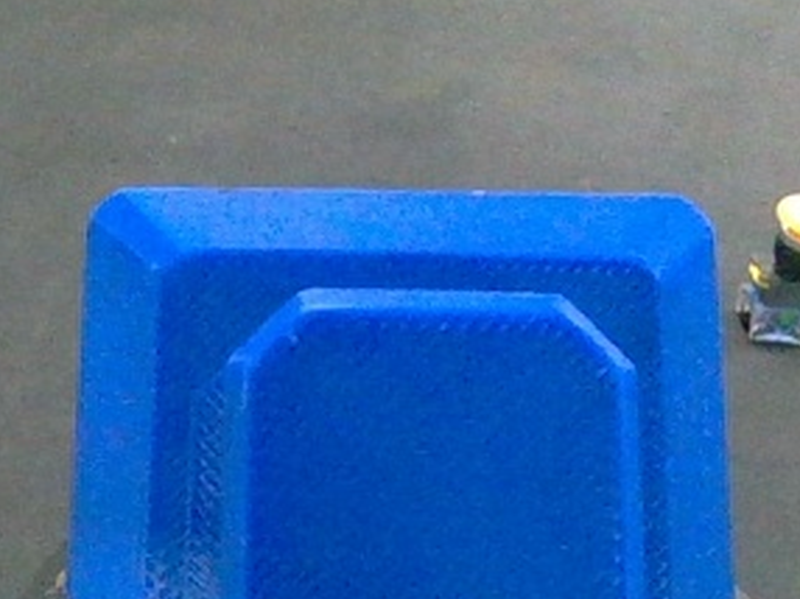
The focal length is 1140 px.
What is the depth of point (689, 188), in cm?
78.3
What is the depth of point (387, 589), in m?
0.073
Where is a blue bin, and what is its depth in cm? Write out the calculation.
Pixel: (398, 580)
Edge pixels: (73, 522), (727, 532)
Size in pixels = √((727 - 73)² + (532 - 522)²) = 654 px
Actual size ≈ 4.4 cm
Depth = focal length · actual size / size in pixels = 1140 · 4.4 / 654 = 7.7 cm
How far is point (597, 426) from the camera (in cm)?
7.5
